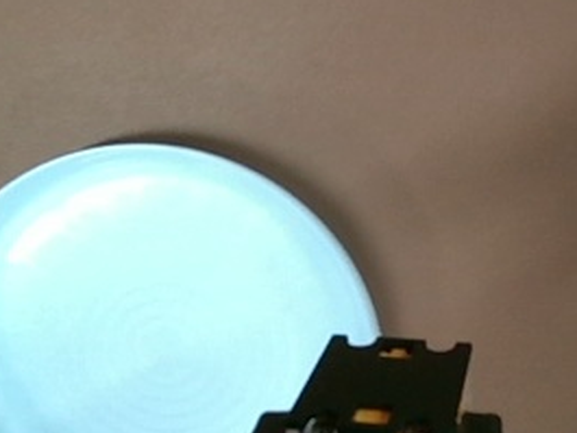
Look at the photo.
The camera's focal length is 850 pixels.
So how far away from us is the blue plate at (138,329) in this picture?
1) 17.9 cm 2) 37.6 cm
2) 37.6 cm
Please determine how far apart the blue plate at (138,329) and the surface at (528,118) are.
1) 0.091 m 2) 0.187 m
2) 0.187 m
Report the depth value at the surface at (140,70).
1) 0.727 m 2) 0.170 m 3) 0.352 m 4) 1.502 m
3) 0.352 m
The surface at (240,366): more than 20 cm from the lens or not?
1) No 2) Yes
2) Yes
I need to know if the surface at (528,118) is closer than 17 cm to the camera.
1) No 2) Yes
1) No
